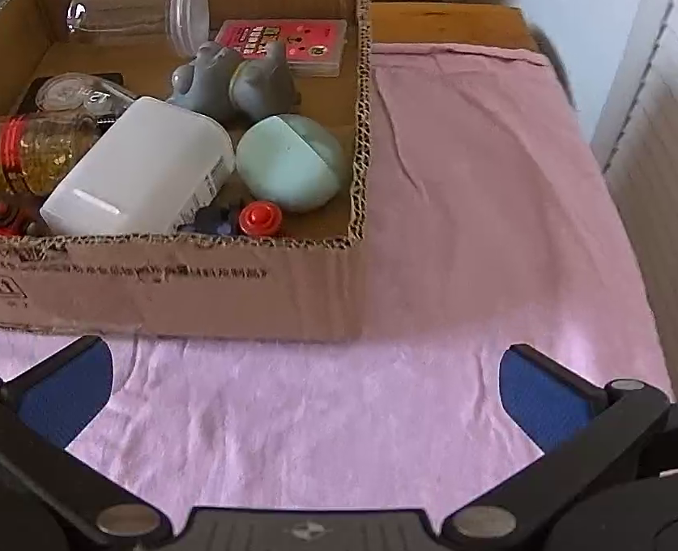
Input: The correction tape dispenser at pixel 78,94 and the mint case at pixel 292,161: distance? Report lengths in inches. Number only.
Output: 6.0
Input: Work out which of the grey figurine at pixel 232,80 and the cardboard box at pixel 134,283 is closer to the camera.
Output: cardboard box
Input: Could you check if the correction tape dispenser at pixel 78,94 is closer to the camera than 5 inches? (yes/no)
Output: No.
